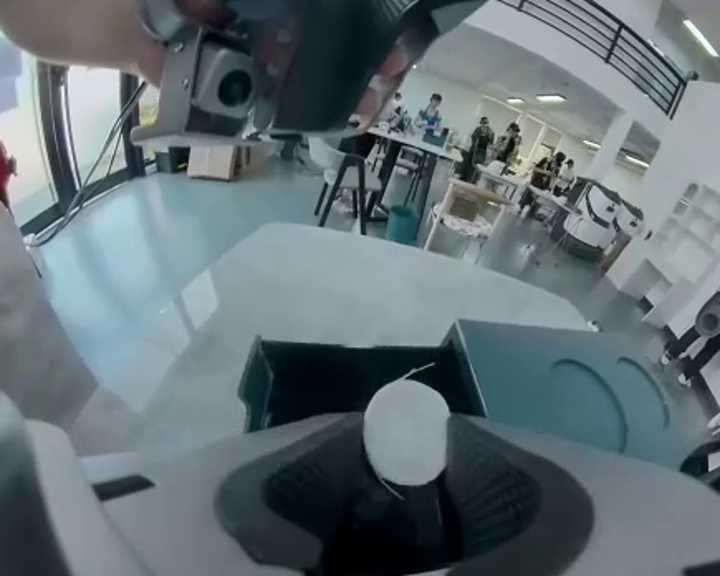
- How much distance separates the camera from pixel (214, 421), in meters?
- 0.177 m from the camera.
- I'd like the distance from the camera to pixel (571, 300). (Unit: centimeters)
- The camera is 188.5 cm from pixel (571, 300).
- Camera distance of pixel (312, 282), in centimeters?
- 31.8 cm from the camera.
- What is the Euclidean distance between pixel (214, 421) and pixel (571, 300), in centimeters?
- I'd say 275.3 cm.
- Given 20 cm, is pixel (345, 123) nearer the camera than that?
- yes
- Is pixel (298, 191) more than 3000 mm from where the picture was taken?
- no
